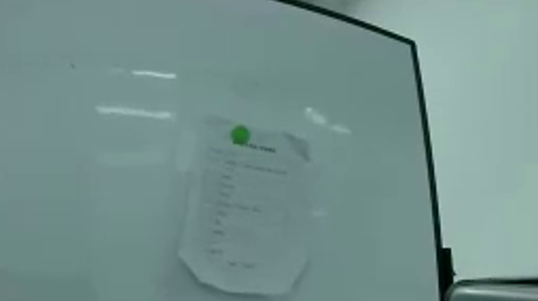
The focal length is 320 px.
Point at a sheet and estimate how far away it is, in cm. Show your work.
Position in the image: (246, 208)
Opposite edges: (237, 292), (258, 128)
Apparent size = sqrt((258 - 237)**2 + (292 - 128)**2) = 165 px
Physical size ~ 30.0 cm
Depth = focal length * physical size / apparent size = 320 * 30.0 / 165 = 58.2 cm
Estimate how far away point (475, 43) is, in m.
1.200
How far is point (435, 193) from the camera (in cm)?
75.8
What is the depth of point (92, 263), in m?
0.430
